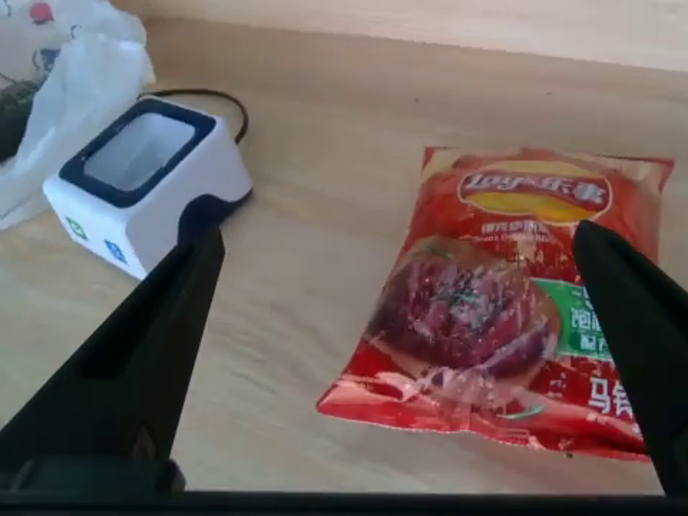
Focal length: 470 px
Q1. Which is nearer in depth, the chip bag at (498,300) or the scanner at (145,181)?
(A) the scanner (B) the chip bag
A1. B

Q2. How far off is the surface at (152,174) from whoever took this picture?
(A) 2533 mm (B) 298 mm (C) 608 mm (D) 1241 mm
A2. B

Q3. Guess how far the surface at (561,356) is from the lens.
(A) 91 mm (B) 181 mm (C) 358 mm (D) 46 mm
A3. B

Q4. Is the surface at (661,146) nearer the camera than the surface at (171,353), or is it the reverse?
(A) the surface at (171,353) (B) the surface at (661,146)
A4. A

Q5. the depth at the surface at (660,36)?
(A) 378 mm (B) 982 mm (C) 609 mm
A5. A

